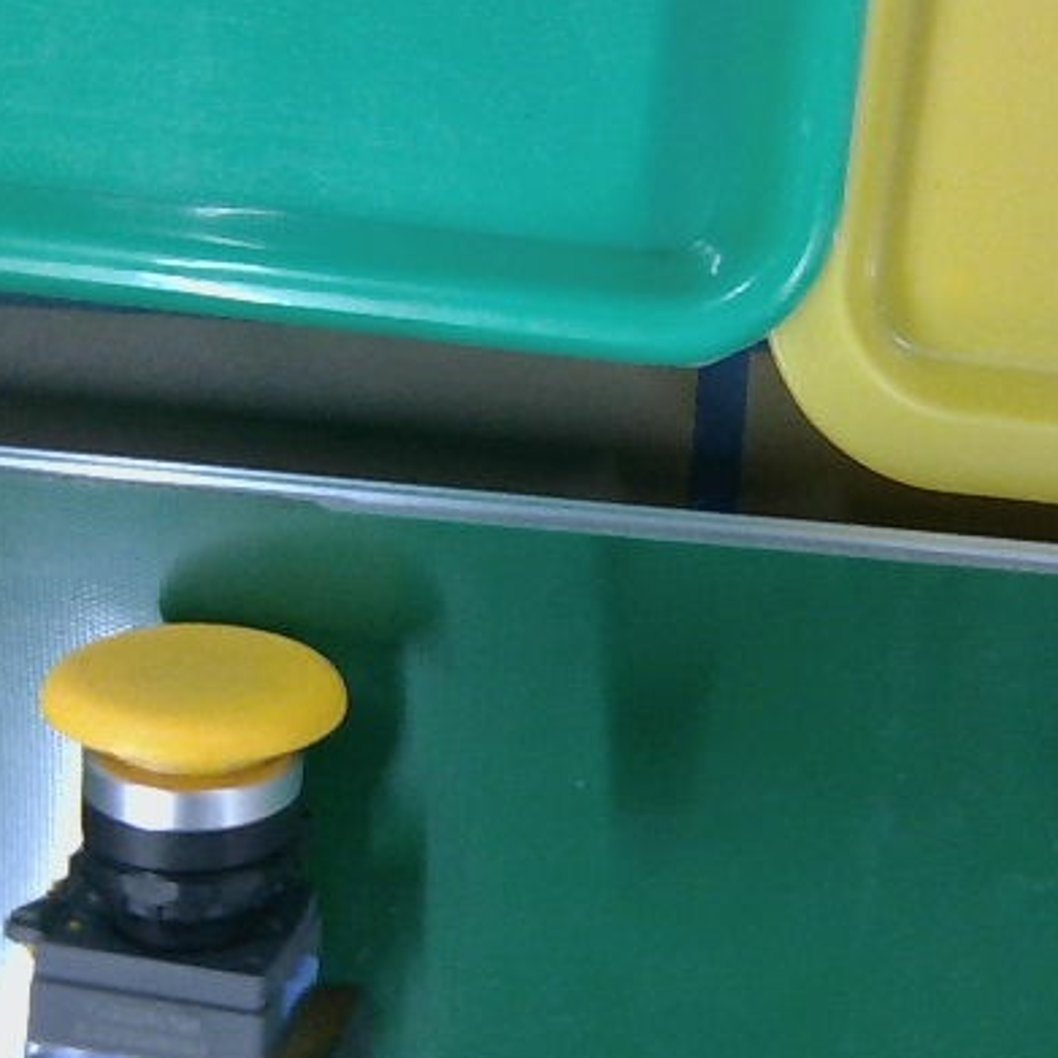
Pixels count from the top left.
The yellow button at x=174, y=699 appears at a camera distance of 16.8 cm.
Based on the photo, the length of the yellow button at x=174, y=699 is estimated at 4.0 cm.
